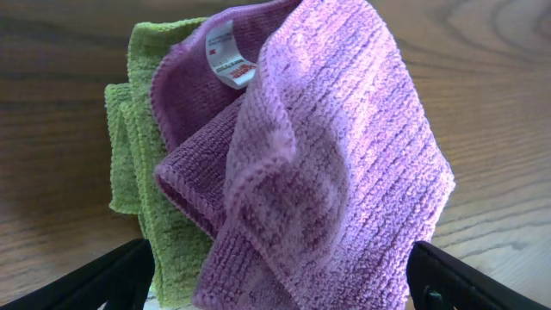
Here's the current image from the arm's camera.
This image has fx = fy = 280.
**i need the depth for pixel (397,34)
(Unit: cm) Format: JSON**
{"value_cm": 24.1}

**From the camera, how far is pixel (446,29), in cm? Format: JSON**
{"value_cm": 27.3}

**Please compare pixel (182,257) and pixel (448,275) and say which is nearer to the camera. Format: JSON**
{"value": "pixel (448,275)"}

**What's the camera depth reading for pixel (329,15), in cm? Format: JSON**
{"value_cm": 12.5}

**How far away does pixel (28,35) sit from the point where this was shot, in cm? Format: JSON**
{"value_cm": 13.2}

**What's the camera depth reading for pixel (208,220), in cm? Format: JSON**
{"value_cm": 10.4}

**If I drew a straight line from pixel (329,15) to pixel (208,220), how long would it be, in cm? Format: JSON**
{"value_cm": 10.2}

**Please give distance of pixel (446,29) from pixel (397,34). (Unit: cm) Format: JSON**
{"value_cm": 7.2}

